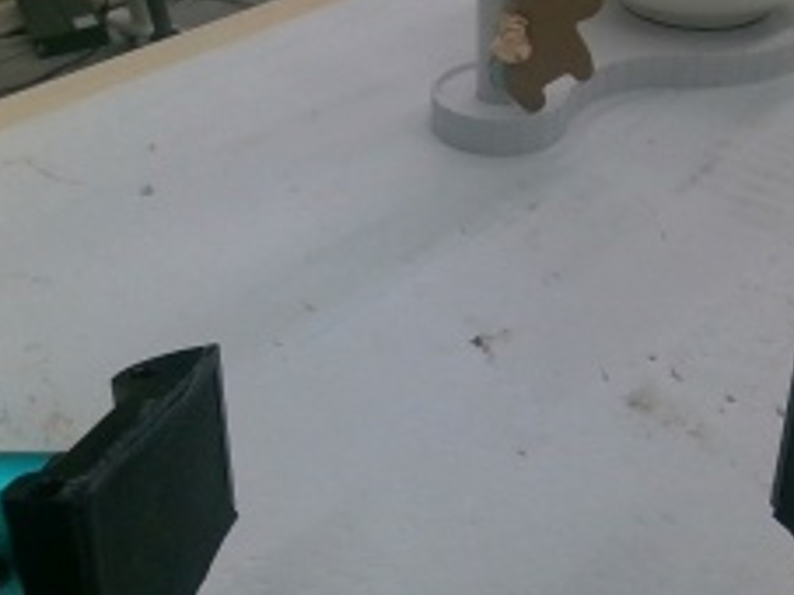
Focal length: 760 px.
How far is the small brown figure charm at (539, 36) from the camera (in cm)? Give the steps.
Real span ≈ 3.1 cm
Endpoints: (501, 30), (584, 43)
Span in the image = √((584 − 501)² + (43 − 30)²) = 84 px
Depth = focal length × real span / span in the image = 760 × 3.1 / 84 = 28.0 cm
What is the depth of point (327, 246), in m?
0.268
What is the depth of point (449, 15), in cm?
40.7
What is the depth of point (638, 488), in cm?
19.4
